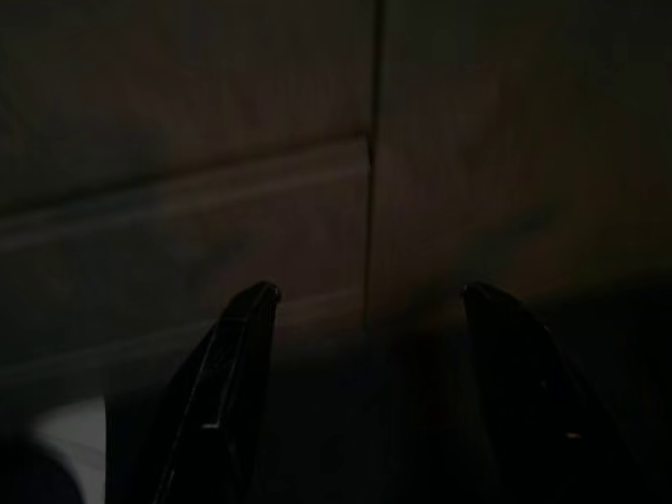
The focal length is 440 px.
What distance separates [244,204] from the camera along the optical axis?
28.1 cm

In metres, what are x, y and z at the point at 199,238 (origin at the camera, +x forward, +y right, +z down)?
(0.302, -0.094, -0.010)

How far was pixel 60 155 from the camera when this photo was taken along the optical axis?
0.706ft

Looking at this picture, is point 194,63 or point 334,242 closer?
point 194,63

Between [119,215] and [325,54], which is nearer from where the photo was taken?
[325,54]

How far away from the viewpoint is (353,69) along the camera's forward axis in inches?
8.25

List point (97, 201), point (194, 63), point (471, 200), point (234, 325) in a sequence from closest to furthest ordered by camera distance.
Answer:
point (234, 325) → point (194, 63) → point (97, 201) → point (471, 200)

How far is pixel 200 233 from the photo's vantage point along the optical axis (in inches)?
11.71

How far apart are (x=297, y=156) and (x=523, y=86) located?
0.133 metres

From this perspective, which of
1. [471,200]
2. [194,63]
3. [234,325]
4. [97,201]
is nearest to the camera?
[234,325]

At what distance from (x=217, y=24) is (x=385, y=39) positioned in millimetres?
74

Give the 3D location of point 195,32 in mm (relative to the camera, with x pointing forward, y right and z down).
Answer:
(176, -57, -89)

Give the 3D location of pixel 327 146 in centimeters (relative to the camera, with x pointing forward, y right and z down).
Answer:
(25.1, -0.5, -6.1)

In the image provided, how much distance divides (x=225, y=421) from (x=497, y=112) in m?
0.244

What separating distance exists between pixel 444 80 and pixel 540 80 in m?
0.059

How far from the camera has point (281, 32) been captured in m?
0.185

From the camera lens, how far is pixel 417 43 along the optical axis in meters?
0.204

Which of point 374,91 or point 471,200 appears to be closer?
point 374,91

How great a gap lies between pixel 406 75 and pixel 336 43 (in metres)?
0.043

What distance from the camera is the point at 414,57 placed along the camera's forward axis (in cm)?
21.1

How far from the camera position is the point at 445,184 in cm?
31.1

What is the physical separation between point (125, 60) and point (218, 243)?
153 millimetres

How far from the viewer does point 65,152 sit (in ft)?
0.703
